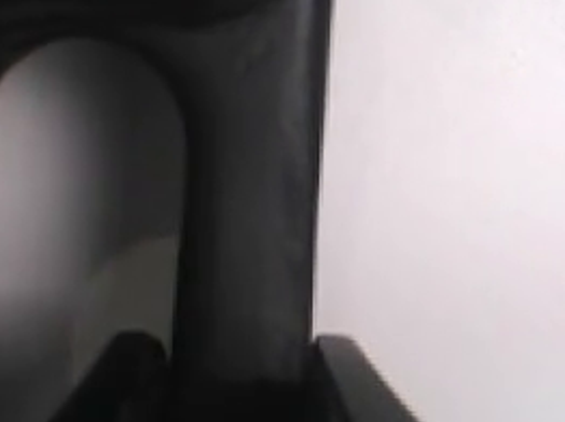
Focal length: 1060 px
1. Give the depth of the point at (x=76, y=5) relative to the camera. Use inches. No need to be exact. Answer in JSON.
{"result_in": 4}
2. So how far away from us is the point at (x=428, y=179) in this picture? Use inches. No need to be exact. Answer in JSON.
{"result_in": 5}
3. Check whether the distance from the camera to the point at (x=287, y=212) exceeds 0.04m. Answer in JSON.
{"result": true}
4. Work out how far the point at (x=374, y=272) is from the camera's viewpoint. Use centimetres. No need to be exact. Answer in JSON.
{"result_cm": 14}
